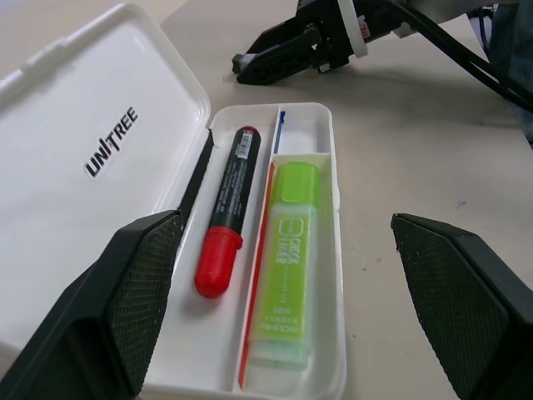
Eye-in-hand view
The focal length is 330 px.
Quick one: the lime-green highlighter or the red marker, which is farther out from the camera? red marker
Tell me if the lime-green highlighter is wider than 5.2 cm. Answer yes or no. No
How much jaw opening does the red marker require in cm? 1.7
